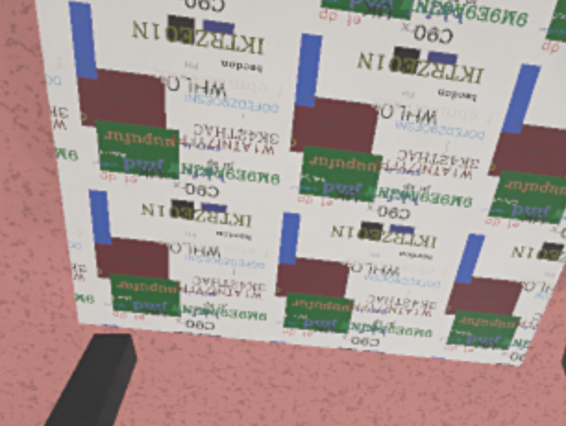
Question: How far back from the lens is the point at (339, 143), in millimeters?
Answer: 246 mm.

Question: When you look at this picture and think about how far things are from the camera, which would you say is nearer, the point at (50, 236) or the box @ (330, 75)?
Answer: The box @ (330, 75).

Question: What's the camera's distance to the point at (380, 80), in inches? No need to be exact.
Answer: 9 in.

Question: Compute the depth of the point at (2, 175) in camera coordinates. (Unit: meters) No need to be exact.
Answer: 0.34 m.

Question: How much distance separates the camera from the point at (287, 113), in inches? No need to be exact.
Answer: 9 in.

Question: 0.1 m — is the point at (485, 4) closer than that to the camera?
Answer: No.

